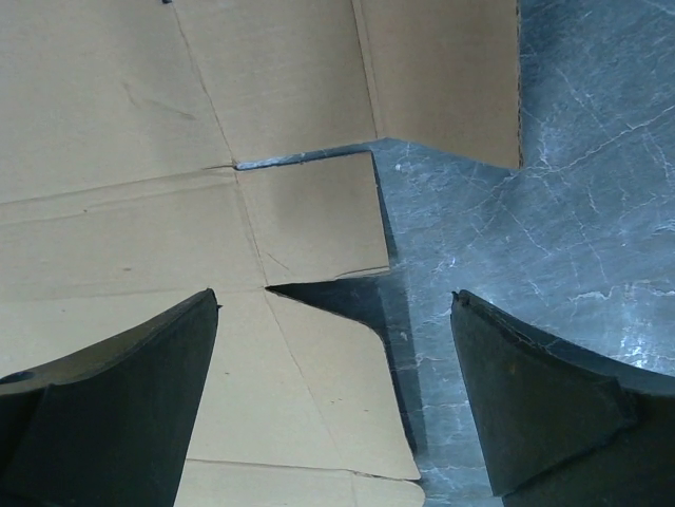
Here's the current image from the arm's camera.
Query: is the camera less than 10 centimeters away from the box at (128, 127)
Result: No
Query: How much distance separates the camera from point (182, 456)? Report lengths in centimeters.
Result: 11.9
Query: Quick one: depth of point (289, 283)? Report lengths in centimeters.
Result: 20.5
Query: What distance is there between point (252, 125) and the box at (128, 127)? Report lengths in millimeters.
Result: 55
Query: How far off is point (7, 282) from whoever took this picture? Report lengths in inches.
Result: 9.6
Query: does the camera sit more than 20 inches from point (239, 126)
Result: No
